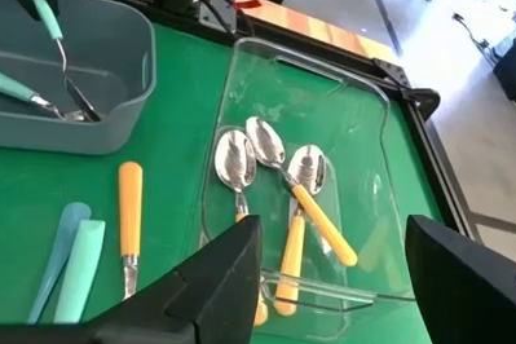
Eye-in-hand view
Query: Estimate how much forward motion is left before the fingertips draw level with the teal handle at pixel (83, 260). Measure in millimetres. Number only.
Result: 156
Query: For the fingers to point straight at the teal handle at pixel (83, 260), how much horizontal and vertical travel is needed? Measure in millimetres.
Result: 165 to the left; 110 down
